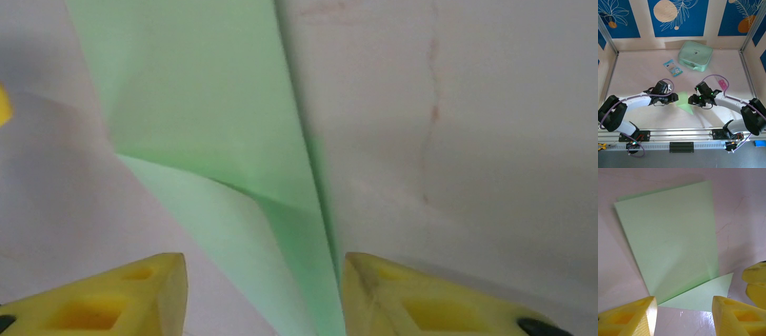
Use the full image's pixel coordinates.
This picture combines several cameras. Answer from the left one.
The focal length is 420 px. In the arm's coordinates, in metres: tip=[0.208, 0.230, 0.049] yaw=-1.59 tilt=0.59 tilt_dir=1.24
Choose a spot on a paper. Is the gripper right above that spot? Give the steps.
Paper: pixel (187, 52)
Spot straight below the gripper: (334, 205)
Gap right in the picture ≈ -0.056 m
Gap up in the picture ≈ 0.042 m
Picture right, in the arm's axes = (cos(yaw), sin(yaw)) = (cos(-1.59), sin(-1.59)) = (-0.019, -1.000)
Picture up, in the arm's axes = (-sin(yaw), cos(yaw)) = (1.000, -0.019)
Move = gap right · picture right + gap up · picture up = -0.056 · (-0.019, -1.000) + 0.042 · (1.000, -0.019) = (0.043, 0.055) m
Goal = tip + move = (0.208, 0.230) + (0.043, 0.055) = (0.251, 0.285) m
Length of the move = √(0.043² + 0.055²) = 0.070 m
Lined up (within 0.02 m)? 0.070 ≥ 0.02, so no
